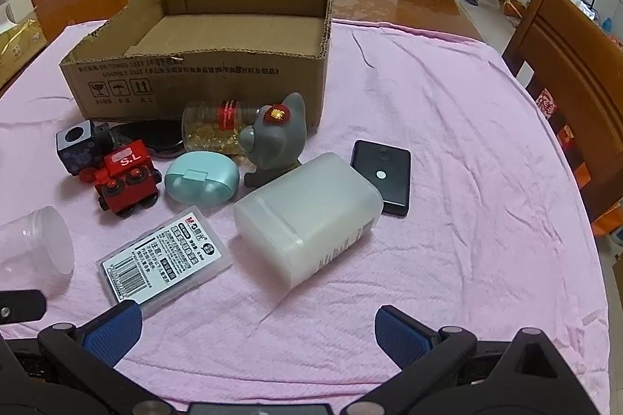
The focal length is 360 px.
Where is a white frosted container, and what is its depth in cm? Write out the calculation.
Pixel: (302, 218)
Edges: (257, 252), (358, 174)
Size in pixels = sqrt((358 - 257)^2 + (252 - 174)^2) = 128 px
True size ≈ 8.5 cm
Distance from the camera = focal length * true size / size in pixels = 360 * 8.5 / 128 = 23.9 cm
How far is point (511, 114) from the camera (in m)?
0.326
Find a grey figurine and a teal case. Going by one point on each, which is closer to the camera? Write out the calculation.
Grey figurine: at (273, 144), depth ≈ 22.6 cm
Teal case: at (203, 179), depth ≈ 26.6 cm
Comparison: 22.6 < 26.6
Answer: grey figurine
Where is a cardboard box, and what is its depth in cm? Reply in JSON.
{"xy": [248, 39], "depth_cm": 40.3}
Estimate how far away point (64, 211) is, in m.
0.284
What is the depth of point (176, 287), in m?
0.232
